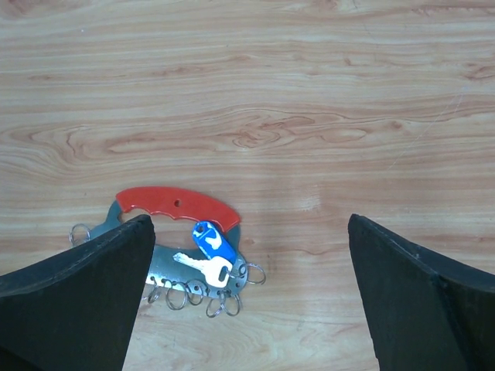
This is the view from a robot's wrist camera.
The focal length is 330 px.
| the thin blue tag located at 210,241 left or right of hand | Left |
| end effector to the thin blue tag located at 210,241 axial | 6.6cm |
